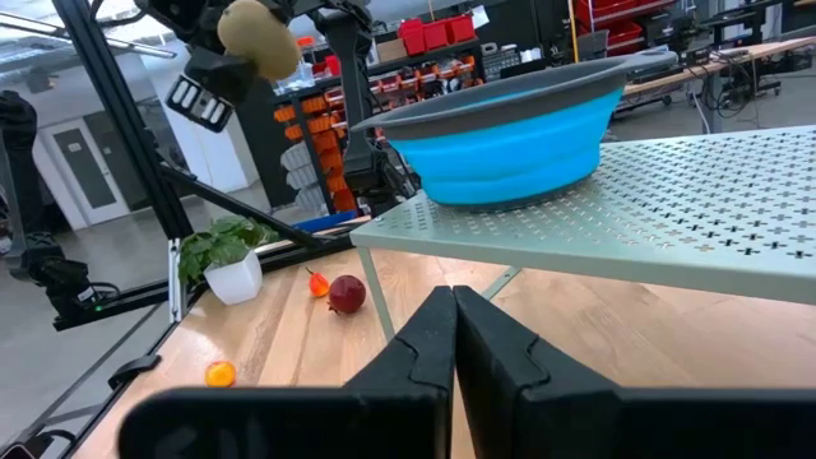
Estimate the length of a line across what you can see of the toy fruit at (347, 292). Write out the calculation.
True span ≈ 4.7 cm
Opposite edges: (347, 276), (347, 313)
Apparent span = 313 - 276 = 37 px
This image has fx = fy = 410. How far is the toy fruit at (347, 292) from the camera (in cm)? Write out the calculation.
Distance from the camera = focal length * true span / apparent span = 410 * 4.7 / 37 = 52.1 cm
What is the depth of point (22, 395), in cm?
238.0
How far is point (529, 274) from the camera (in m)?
0.515
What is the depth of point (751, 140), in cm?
30.6
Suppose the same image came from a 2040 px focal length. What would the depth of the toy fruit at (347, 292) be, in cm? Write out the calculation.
Distance from the camera = focal length * true span / apparent span = 2040 * 4.7 / 37 = 259.1 cm
